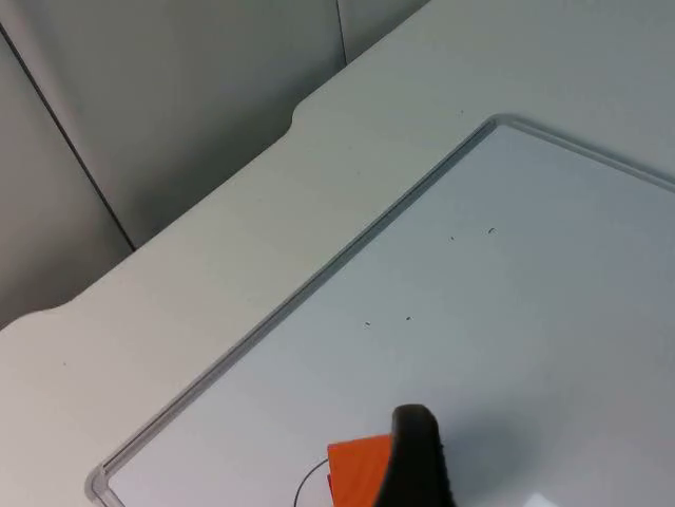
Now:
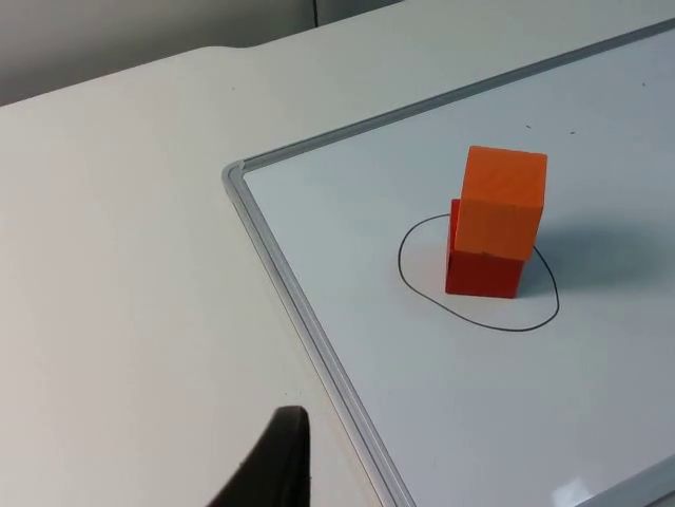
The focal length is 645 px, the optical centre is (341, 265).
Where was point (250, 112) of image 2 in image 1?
[92, 392]
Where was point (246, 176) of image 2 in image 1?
[111, 482]
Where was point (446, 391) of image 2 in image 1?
out of view
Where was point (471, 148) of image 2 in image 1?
[333, 446]
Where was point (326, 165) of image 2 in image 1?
[192, 436]
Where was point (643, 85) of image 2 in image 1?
[453, 236]
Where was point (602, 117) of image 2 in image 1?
[430, 287]
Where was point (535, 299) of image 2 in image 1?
out of view
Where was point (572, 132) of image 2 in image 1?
[409, 314]
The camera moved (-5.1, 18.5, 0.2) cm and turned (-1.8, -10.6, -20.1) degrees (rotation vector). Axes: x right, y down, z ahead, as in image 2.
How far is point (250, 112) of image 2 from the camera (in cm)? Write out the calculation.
Same point in image 1: (92, 392)
Lens distortion: small
With the camera's turn undone = (92, 392) rotated by (1.8, 10.6, 20.1) degrees = (197, 297)
Parallax in y = 297 - 112 = 185 px
Pixels from centre = 297 - 265 = 32 px
Depth = (focal length * move down - pixels from centre * move ahead) / parallax = (645 * 18.5 - 32 * 0.2) / 185 = (11932.5 - 6.4) / 185 = 11926.1 / 185 = 64.5 cm
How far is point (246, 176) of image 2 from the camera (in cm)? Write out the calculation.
Same point in image 1: (111, 482)
Lens distortion: small
With the camera's turn undone = (111, 482) rotated by (1.8, 10.6, 20.1) degrees = (185, 383)
Parallax in y = 383 - 176 = 207 px
Pixels from centre = 383 - 265 = 118 px
Depth = (focal length * move down - pixels from centre * move ahead) / parallax = (645 * 18.5 - 118 * 0.2) / 207 = (11932.5 - 23.6) / 207 = 11908.9 / 207 = 57.5 cm
